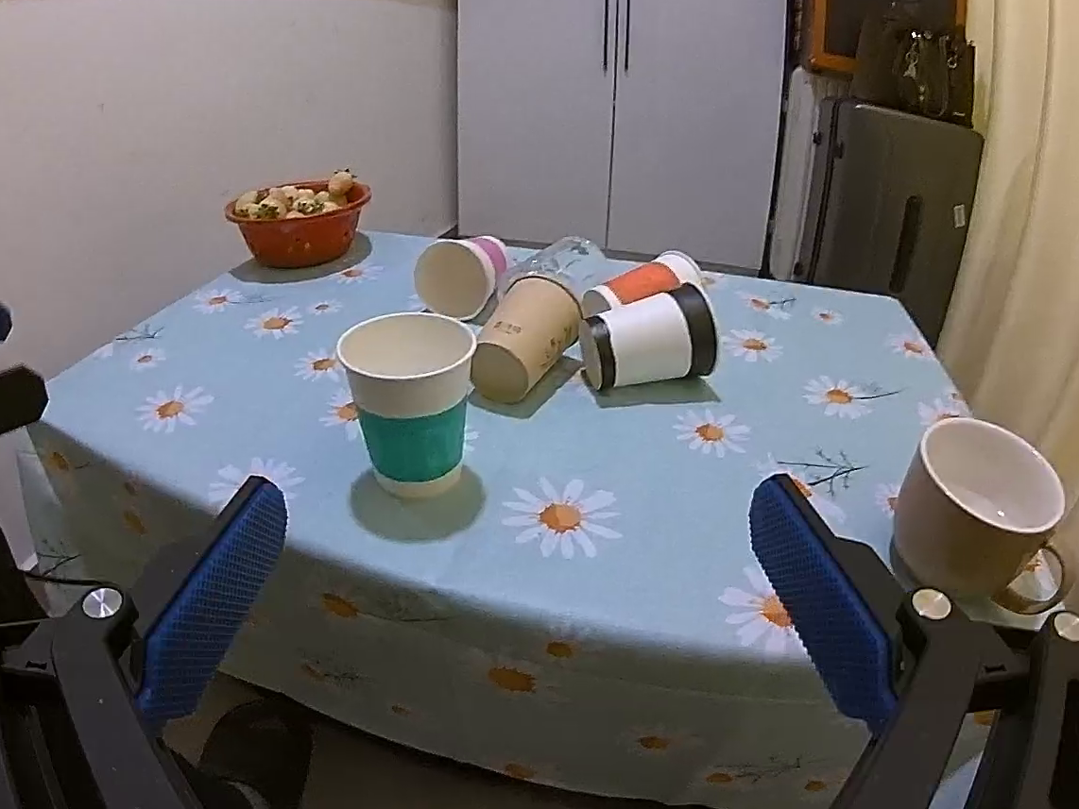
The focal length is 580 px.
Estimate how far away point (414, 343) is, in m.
0.335
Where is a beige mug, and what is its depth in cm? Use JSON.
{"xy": [948, 538], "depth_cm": 21.3}
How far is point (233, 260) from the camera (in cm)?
100.6
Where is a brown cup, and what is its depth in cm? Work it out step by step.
Position in the image: (533, 321)
Opposite edges: (493, 313), (551, 365)
Size in pixels = sqrt((551 - 493)^2 + (365 - 313)^2) = 78 px
True size: about 5.5 cm
Distance from the camera = focal length * true size / size in pixels = 580 * 5.5 / 78 = 40.9 cm
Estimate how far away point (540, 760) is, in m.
0.323
